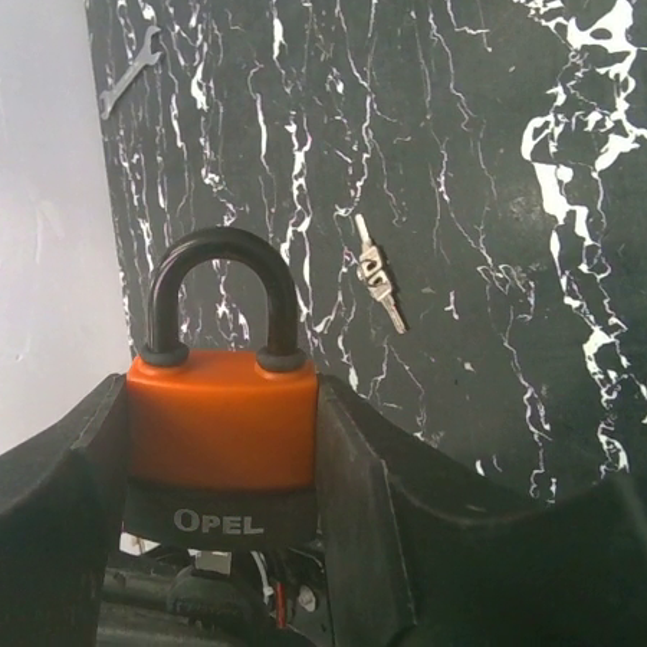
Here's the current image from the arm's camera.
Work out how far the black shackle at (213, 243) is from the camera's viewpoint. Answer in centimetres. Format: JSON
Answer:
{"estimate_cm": 12.7}
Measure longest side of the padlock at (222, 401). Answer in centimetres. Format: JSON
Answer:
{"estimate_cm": 7.0}
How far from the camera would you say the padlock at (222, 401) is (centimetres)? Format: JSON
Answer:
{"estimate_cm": 12.9}
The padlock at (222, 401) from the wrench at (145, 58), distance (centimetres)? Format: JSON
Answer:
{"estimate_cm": 59.5}
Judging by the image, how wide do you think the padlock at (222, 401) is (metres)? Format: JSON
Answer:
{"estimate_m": 0.040}
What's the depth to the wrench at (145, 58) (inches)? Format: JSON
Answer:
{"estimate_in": 25.4}
